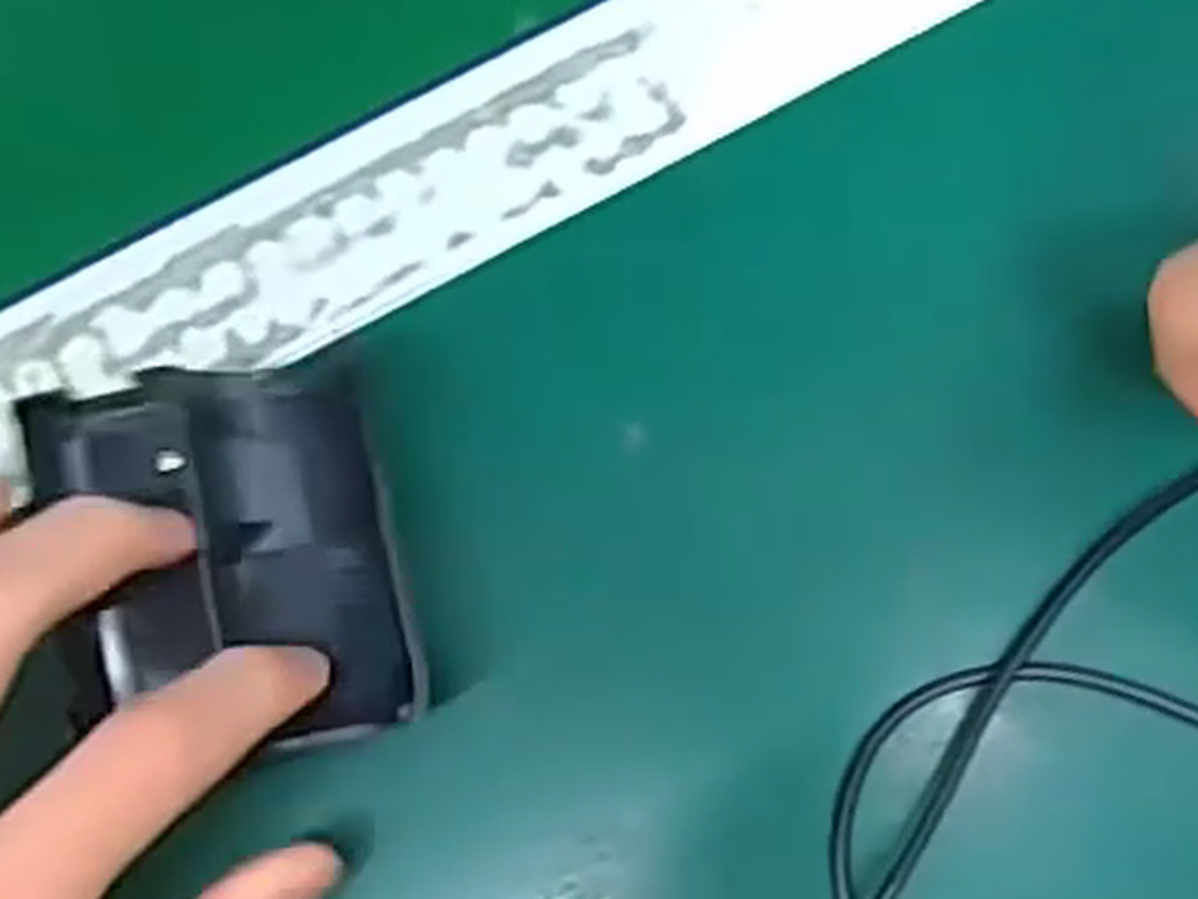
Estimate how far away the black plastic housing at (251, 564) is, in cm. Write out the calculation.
Opposite edges: (197, 371), (280, 749)
Real span ≈ 7.9 cm
Span in pixels = √((280 − 197)² + (749 − 371)²) = 387 px
Focal length ≈ 1470 px
Distance from the camera = focal length × real span ÷ span in pixels = 1470 × 7.9 ÷ 387 = 30.0 cm
